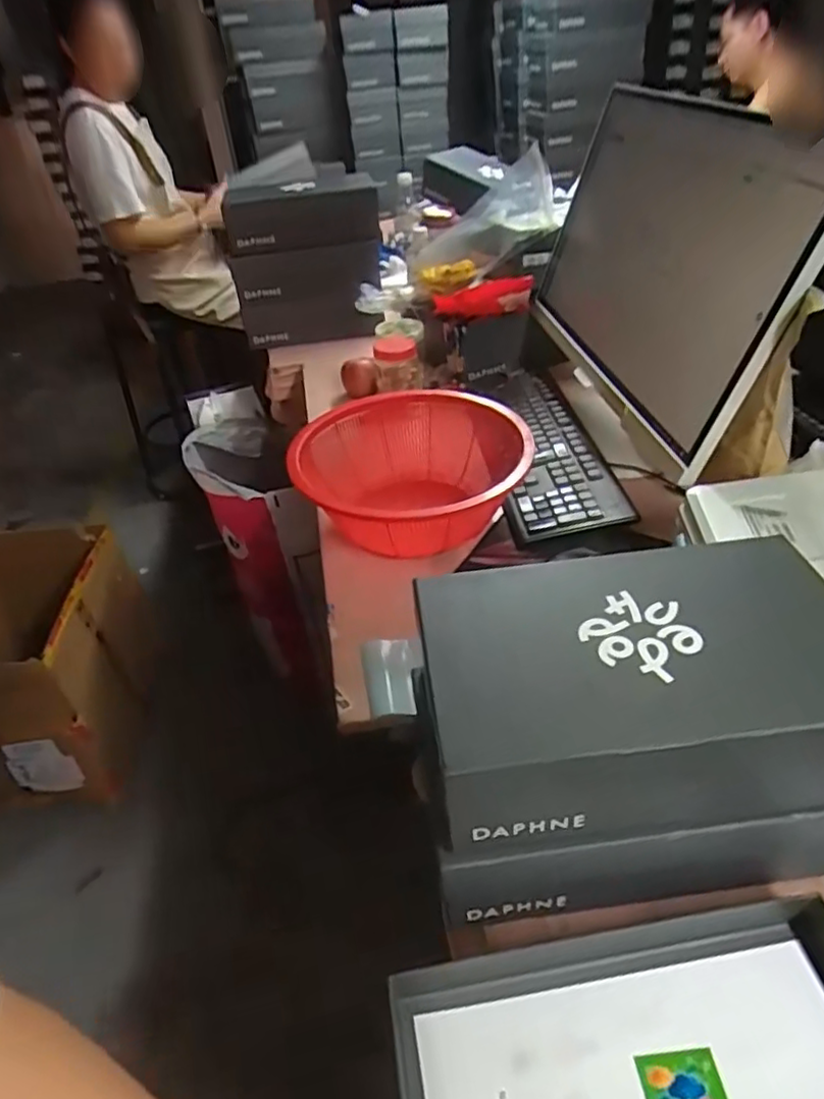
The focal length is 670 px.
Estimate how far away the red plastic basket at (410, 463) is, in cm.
87.8
